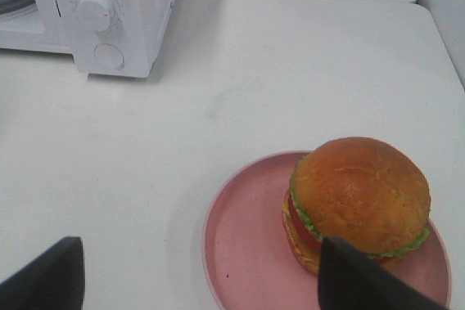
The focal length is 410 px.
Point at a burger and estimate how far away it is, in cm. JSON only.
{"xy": [358, 203], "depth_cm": 28.5}
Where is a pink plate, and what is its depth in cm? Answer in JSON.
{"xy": [252, 273], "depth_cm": 36.7}
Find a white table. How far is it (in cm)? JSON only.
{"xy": [187, 125], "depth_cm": 48.9}
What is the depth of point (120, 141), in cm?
47.3
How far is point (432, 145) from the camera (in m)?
0.470
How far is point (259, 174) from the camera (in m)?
0.423
